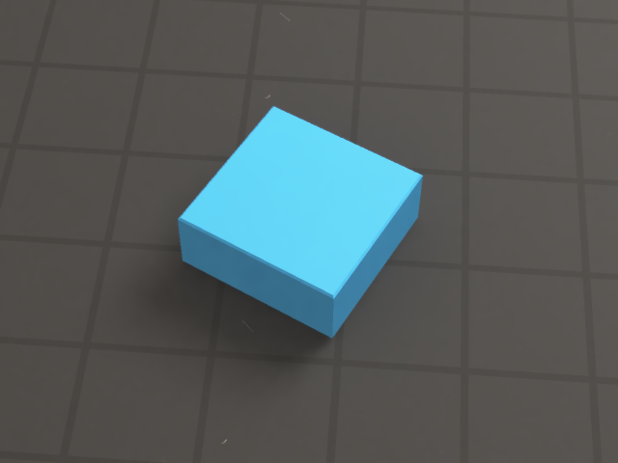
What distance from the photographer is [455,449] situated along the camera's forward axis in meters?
0.45

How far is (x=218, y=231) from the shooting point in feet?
1.54

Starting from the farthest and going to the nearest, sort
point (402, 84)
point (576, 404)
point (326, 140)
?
point (402, 84) > point (326, 140) > point (576, 404)

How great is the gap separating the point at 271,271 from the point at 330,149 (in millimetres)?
57

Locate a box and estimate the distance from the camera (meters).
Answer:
[300, 220], 0.471 meters

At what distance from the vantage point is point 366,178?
48.3 centimetres

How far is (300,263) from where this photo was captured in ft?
1.51

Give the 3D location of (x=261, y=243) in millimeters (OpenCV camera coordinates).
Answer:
(-17, 4, 465)

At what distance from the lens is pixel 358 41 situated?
1.843ft

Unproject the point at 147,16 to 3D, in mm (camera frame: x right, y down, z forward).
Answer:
(-70, -92, 570)

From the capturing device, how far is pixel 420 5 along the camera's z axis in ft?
1.89

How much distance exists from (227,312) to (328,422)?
5.8cm

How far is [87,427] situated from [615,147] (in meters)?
0.23

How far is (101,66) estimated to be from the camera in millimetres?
552

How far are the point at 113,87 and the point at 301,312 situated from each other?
0.456 ft

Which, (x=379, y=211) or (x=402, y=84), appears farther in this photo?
(x=402, y=84)

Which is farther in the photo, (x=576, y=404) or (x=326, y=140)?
(x=326, y=140)

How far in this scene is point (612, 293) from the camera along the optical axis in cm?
48.6
